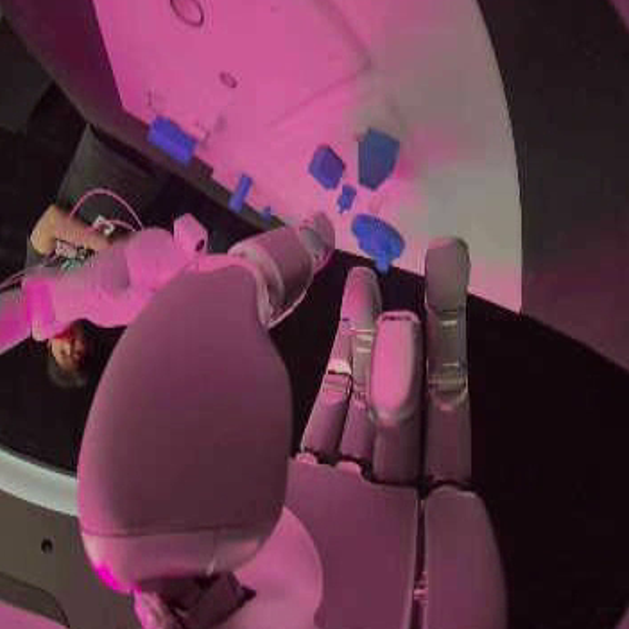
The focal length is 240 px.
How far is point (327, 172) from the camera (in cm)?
15.0
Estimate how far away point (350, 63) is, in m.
0.081
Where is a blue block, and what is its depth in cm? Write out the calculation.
Location: (325, 167)
Edges: (314, 156), (338, 180)
Span in pixels = sqrt((338 - 314)**2 + (180 - 156)**2) = 34 px
Actual span ~ 2.1 cm
Distance = focal length * actual span / span in pixels = 240 * 2.1 / 34 = 14.8 cm
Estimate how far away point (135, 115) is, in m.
0.263
